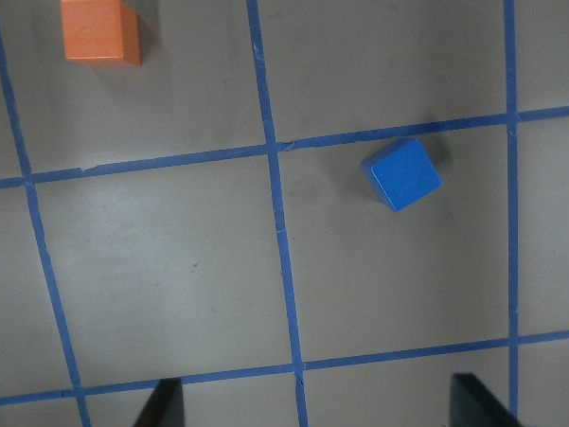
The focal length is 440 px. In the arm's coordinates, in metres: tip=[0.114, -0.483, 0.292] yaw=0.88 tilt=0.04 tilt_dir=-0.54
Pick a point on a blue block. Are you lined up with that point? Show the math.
Blue block: at (402, 174)
Going straight down, the gripper lands at: (291, 241)
Gap right in the image ≈ 0.099 m
Gap up in the image ≈ 0.068 m
Image right, in the arm's axes = (cos(yaw), sin(yaw)) = (cos(0.88), sin(0.88)) = (0.637, 0.771)
Image up, in the arm's axes = (-sin(yaw), cos(yaw)) = (-0.771, 0.637)
Move = gap right × image right + gap up × image up = 0.099 × (0.637, 0.771) + 0.068 × (-0.771, 0.637) = (0.011, 0.120) m
Target = tip + move = (0.114, -0.483) + (0.011, 0.120) = (0.125, -0.363) m
Distance to move = √(0.011² + 0.120²) = 0.121 m
Lined up (within 0.02 m)? 0.121 ≥ 0.02, so no
